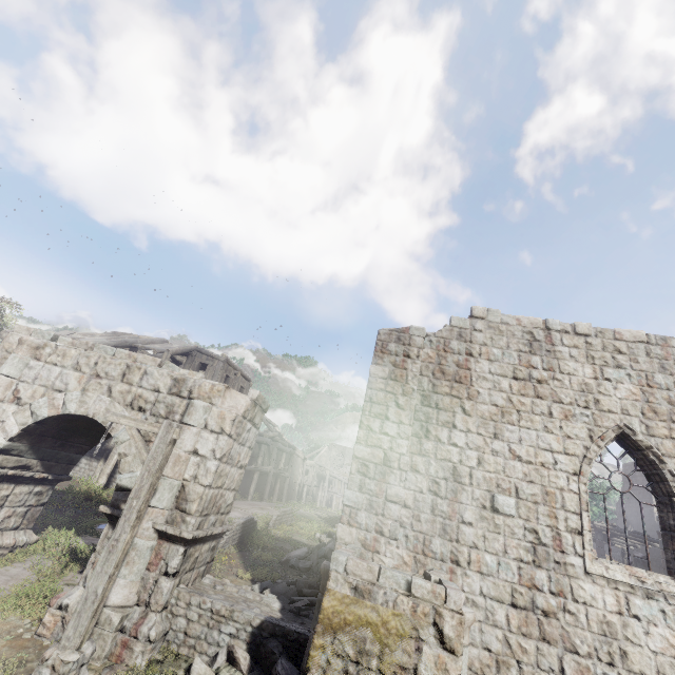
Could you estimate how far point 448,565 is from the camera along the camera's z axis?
24.1ft

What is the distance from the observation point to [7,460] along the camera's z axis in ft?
29.0

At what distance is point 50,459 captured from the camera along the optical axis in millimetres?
10000

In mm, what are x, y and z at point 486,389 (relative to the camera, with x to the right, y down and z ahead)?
(3952, 1383, 8938)

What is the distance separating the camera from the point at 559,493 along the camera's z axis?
305 inches

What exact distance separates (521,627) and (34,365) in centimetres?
1360

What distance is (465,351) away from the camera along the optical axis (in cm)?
948

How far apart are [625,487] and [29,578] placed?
161 feet

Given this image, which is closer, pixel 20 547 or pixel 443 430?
pixel 443 430

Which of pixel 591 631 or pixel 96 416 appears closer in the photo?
pixel 591 631

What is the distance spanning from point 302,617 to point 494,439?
6.53 metres

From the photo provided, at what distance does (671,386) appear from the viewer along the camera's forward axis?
27.6ft

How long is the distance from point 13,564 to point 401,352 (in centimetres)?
1167

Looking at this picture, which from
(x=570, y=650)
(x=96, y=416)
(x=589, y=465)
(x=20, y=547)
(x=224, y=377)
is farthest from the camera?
(x=224, y=377)

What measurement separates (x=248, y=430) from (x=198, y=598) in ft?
13.1

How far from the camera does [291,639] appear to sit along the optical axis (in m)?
6.99

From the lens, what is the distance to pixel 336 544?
7.48 metres

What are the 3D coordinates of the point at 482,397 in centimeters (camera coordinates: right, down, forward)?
(381, 157, 887)

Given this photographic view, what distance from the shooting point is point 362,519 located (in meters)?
7.65

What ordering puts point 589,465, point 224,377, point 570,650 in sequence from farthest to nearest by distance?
point 224,377
point 589,465
point 570,650

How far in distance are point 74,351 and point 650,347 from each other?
15.9 m

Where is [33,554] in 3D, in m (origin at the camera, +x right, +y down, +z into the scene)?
(-8.59, 6.12, 9.53)
